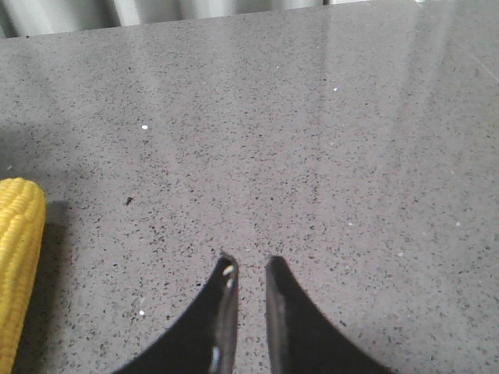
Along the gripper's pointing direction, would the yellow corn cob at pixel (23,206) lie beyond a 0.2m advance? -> no
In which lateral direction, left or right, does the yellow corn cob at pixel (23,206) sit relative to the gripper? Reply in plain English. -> Left.
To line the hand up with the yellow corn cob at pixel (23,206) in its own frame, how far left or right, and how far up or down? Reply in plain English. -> You'd move 0.145m to the left and 0.032m down.
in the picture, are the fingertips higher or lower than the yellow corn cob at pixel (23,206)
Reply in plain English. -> The fingertips are lower in the picture.
